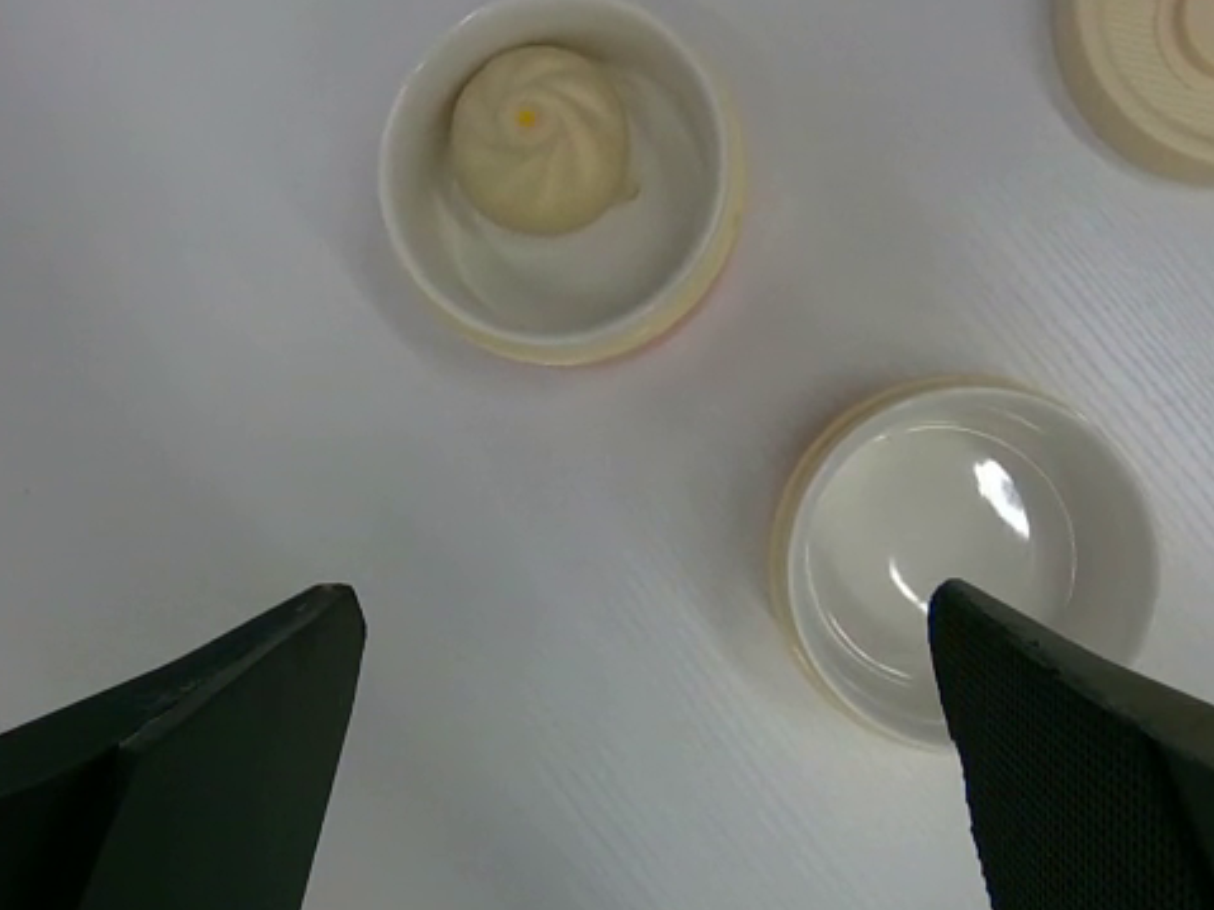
### How much is the width of the bowl at (596, 292)? (in metres)
0.11 m

